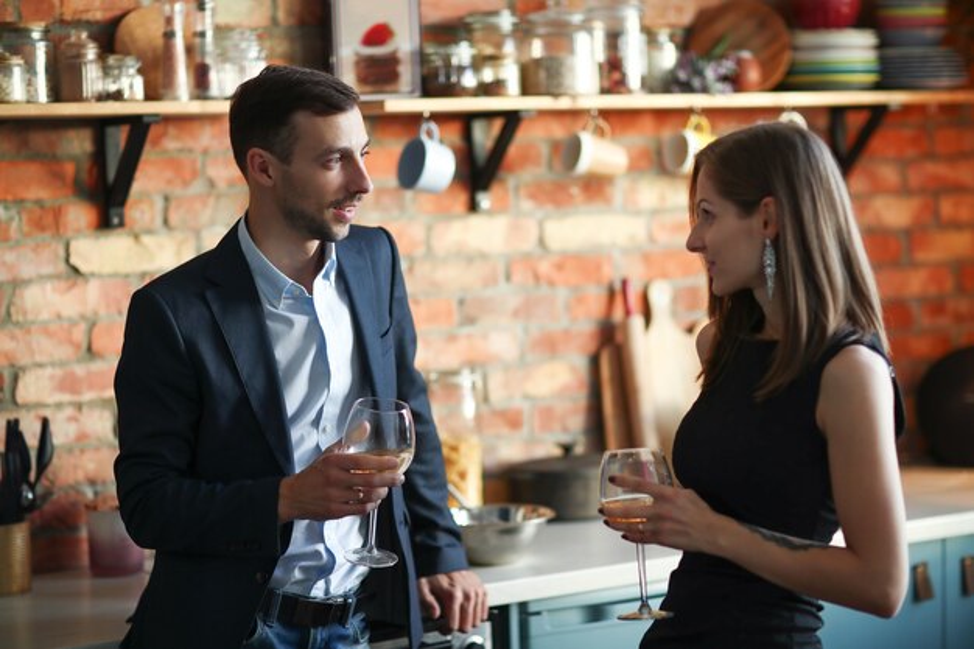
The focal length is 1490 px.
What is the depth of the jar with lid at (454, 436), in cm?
347.3
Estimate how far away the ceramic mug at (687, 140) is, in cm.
369.1
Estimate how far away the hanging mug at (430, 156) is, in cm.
323.8
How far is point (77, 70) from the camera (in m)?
2.975
